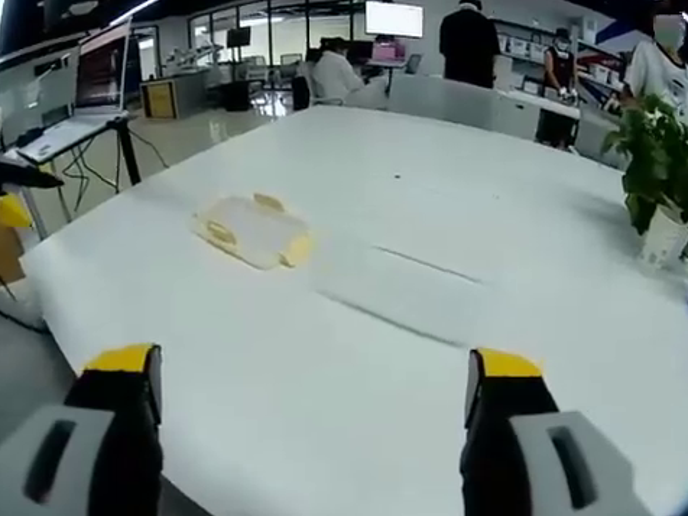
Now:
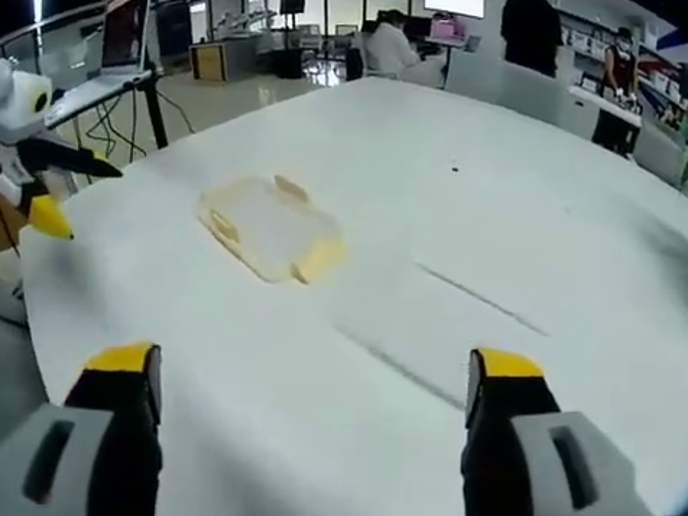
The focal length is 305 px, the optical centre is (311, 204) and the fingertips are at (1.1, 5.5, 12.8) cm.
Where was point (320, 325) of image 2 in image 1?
[306, 295]
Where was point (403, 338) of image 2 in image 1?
[378, 297]
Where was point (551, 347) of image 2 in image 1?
[503, 297]
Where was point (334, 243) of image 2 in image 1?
[308, 238]
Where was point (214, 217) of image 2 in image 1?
[211, 227]
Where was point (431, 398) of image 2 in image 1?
[407, 334]
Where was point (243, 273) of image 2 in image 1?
[239, 266]
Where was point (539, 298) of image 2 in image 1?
[487, 264]
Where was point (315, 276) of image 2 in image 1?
[298, 261]
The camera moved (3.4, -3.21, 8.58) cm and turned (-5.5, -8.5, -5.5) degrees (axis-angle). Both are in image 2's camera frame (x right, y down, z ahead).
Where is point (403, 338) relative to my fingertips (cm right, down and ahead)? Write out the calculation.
Match in image 1: (378, 297)
Lens distortion: too large to triangulate
Depth by eye ≈ 22.6 cm
Right of the camera ≈ 7.6 cm
Down from the camera ≈ 11.1 cm
Offset = (right, down, depth) − fingertips = (7.6, 11.1, 22.6) − (1.1, 5.5, 12.8) = (6.5, 5.6, 9.8) cm
Would the fingertips close on that exact spot? no
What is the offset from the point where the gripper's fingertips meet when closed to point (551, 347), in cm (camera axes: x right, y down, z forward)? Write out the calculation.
Match in image 1: (503, 297)
Lens distortion: too large to triangulate
Depth by eye ≈ 19.1 cm
Right of the camera ≈ 22.0 cm
Down from the camera ≈ 13.1 cm
Offset = (right, down, depth) − fingertips = (22.0, 13.1, 19.1) − (1.1, 5.5, 12.8) = (20.9, 7.6, 6.3) cm
Would the fingertips close on that exact spot? no
